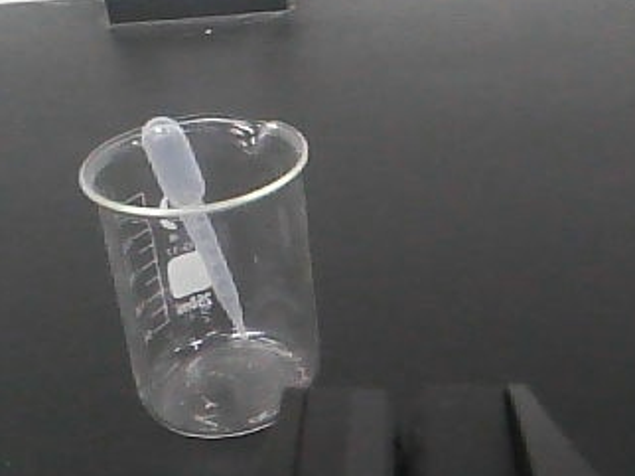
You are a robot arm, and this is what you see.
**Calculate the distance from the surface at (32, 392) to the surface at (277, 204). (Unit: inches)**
~5.5 inches

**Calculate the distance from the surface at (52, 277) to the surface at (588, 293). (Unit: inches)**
~9.6 inches

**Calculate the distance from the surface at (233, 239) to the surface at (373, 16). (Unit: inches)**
~19.3 inches

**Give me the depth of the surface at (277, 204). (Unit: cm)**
~32.2 centimetres

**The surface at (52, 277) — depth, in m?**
~0.466 metres

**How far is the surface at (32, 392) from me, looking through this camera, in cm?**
~39.3 centimetres

